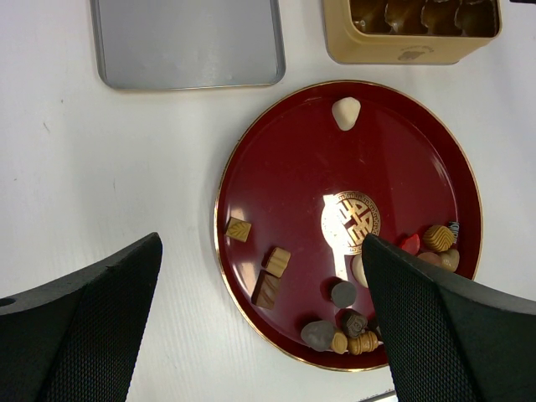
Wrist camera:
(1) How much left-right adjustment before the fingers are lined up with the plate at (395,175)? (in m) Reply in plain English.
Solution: The lateral move that lines the hand up with the plate at (395,175) is 0.150 m to the right.
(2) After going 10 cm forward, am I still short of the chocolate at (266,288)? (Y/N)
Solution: N
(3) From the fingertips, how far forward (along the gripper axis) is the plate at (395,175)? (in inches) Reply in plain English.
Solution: Counting only the direction the gripper points, the plate at (395,175) is ahead of the jaw tips by 7.1 in.
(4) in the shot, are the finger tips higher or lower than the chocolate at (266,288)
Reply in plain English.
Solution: The finger tips are higher in the shot.
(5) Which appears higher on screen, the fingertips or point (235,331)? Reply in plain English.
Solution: In the image, the fingertips appear higher than point (235,331).
